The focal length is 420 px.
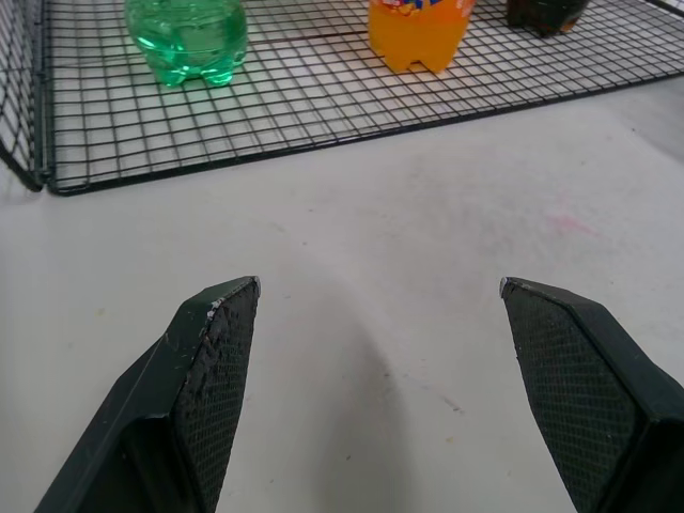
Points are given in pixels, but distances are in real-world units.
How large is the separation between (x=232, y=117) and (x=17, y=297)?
0.129 m

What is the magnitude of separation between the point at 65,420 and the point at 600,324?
12.9cm

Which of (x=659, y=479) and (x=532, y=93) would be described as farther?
(x=532, y=93)

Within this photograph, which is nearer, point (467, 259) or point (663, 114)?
point (467, 259)

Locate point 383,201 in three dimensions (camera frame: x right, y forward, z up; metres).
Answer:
(0.017, 0.184, 0.024)

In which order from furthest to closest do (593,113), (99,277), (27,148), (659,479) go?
(593,113)
(27,148)
(99,277)
(659,479)

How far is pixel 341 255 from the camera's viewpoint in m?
0.161

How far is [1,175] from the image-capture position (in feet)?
0.568

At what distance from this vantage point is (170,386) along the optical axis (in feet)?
0.201

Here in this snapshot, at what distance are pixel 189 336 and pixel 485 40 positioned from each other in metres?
0.316

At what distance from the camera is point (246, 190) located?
7.12 inches

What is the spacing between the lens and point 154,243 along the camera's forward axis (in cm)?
15.7

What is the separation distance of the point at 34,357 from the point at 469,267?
14.8 centimetres

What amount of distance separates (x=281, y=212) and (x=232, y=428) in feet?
0.351

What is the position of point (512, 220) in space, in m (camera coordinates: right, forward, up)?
(0.074, 0.184, 0.016)

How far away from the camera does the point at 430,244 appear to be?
0.558 ft

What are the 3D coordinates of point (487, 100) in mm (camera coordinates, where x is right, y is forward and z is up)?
(86, 251, 93)

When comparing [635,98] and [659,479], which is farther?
[635,98]

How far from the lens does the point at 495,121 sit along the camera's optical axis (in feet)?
0.778

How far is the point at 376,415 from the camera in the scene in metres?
0.121

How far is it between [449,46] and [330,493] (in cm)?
24.5

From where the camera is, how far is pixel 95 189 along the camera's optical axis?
0.174 meters

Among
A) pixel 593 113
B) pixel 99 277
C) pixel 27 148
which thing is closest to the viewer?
pixel 99 277
